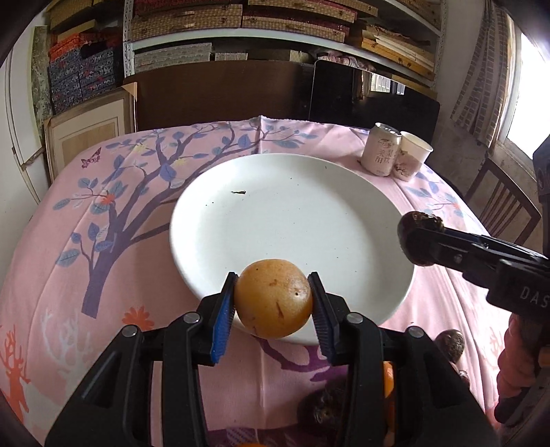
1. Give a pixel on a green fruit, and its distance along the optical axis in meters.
There isn't a green fruit in this view.
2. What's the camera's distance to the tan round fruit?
0.091 meters
